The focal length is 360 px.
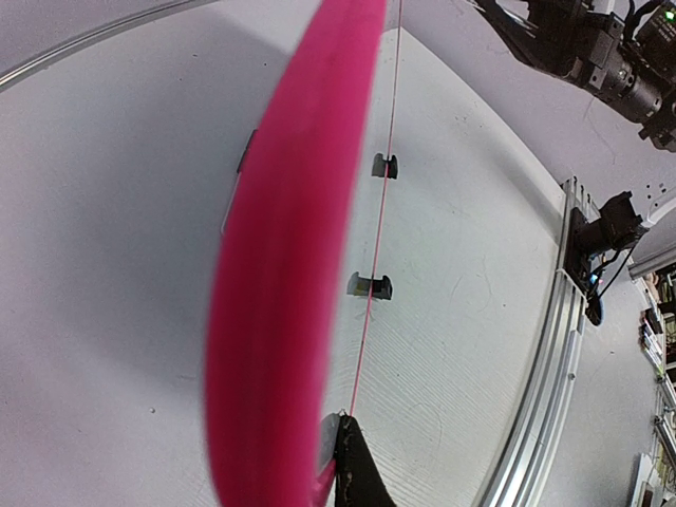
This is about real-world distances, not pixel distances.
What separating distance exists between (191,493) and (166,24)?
1.778 ft

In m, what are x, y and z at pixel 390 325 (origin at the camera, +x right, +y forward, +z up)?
(0.061, 0.349, -0.078)

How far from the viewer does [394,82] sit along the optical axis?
21.35 inches

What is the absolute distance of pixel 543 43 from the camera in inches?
7.99

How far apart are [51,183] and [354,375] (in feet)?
1.094

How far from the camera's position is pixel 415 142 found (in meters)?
0.494

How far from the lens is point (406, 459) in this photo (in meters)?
0.294

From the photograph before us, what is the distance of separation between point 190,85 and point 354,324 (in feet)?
1.061

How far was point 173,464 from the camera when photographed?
219 mm

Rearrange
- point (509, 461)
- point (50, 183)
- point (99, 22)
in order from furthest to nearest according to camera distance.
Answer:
point (99, 22), point (509, 461), point (50, 183)

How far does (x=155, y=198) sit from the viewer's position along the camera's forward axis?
0.300 meters

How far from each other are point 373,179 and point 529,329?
30.0 centimetres

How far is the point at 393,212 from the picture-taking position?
1.355 feet

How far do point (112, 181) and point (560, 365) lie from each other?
600 mm

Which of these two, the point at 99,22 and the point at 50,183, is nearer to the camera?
the point at 50,183

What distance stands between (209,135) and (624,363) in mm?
838

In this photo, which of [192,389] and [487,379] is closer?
[192,389]

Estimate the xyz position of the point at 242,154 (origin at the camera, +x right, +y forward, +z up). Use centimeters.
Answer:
(-9.0, 35.8, 9.6)

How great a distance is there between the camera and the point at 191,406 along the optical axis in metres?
0.244

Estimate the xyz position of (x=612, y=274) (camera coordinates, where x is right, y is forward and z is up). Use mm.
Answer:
(639, 634, -61)

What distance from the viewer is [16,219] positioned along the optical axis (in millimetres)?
232

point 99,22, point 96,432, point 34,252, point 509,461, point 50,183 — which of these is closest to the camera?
point 96,432

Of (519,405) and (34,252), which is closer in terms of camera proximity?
(34,252)
